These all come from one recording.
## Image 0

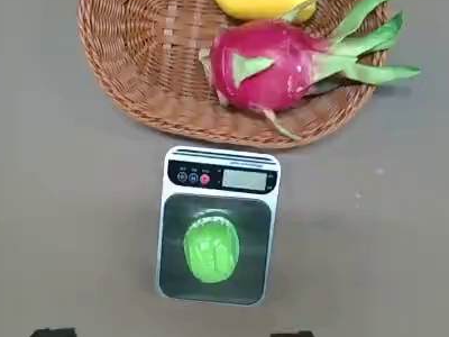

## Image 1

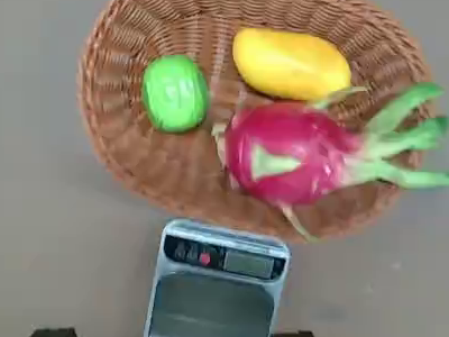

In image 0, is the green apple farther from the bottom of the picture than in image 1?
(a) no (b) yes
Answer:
a
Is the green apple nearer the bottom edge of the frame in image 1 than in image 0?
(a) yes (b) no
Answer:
b
